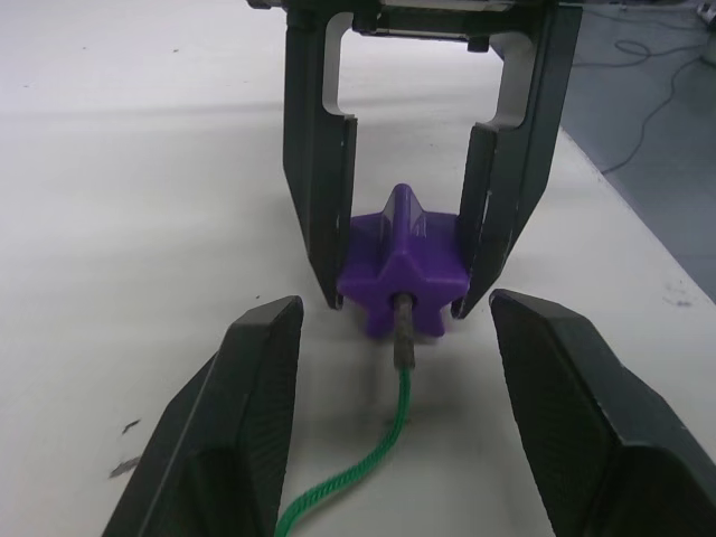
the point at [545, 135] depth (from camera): 9.6 cm
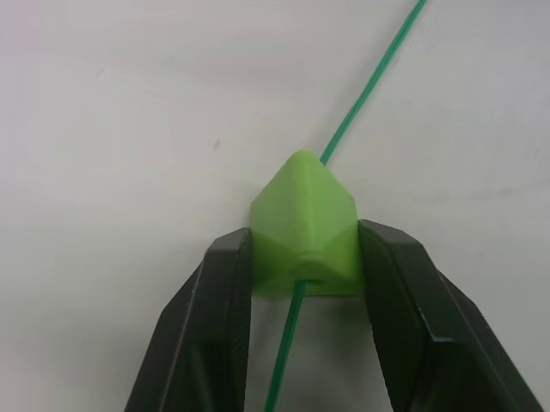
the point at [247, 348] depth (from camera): 8.1 cm
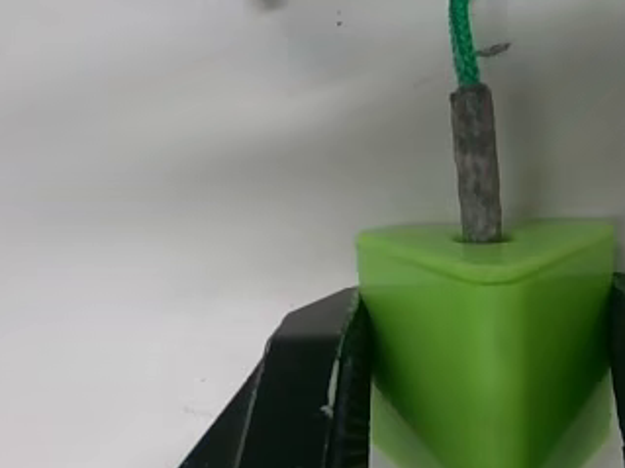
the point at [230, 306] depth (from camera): 10.8 cm
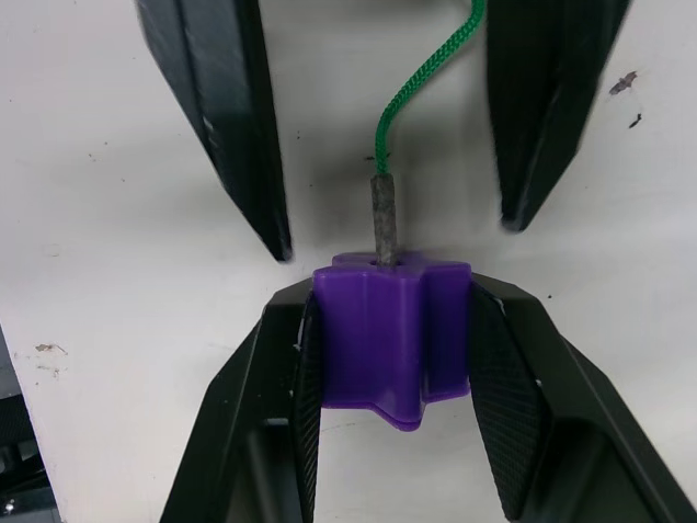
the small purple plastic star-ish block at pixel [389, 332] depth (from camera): 7.9 cm
